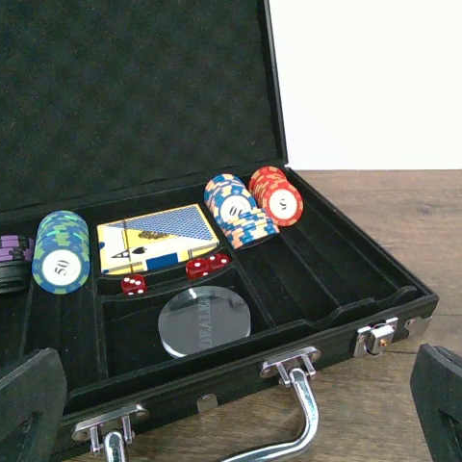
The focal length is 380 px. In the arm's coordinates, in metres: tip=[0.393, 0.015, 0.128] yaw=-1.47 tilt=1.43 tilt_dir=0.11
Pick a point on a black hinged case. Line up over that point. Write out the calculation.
Black hinged case: pixel (98, 110)
Spot straight below the gripper: below the picture
Error right in the picture ~ -0.123 m
Error up in the picture ~ 0.276 m
Picture right, in the arm's axes = (cos(yaw), sin(yaw)) = (cos(-1.47), sin(-1.47)) = (0.101, -0.995)
Picture up, in the arm's axes = (-sin(yaw), cos(yaw)) = (0.995, 0.101)
Move = error right * picture right + error up * picture up = -0.123 * (0.101, -0.995) + 0.276 * (0.995, 0.101) = (0.262, 0.150) m
Target = tip + move = (0.393, 0.015) + (0.262, 0.150) = (0.655, 0.165) m
Length of the move = sqrt(0.262**2 + 0.150**2) = 0.302 m
Lined up before moving (within 0.02 m)? 0.302 >= 0.02, so no
